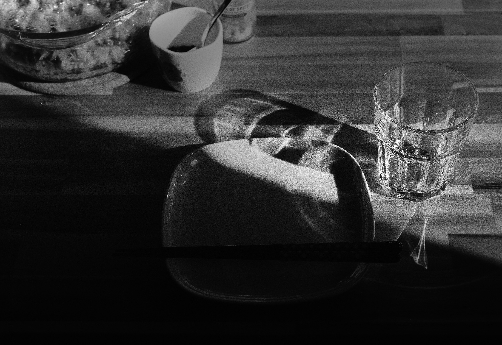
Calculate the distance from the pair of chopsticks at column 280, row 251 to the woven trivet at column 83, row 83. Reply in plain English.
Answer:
I'd say 0.276 m.
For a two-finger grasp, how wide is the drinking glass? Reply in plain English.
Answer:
Looks like 0.080 m.
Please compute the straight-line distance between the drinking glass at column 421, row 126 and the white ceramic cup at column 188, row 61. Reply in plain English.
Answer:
Estimated: 0.215 m.
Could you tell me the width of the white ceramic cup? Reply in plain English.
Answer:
I'd say 0.064 m.
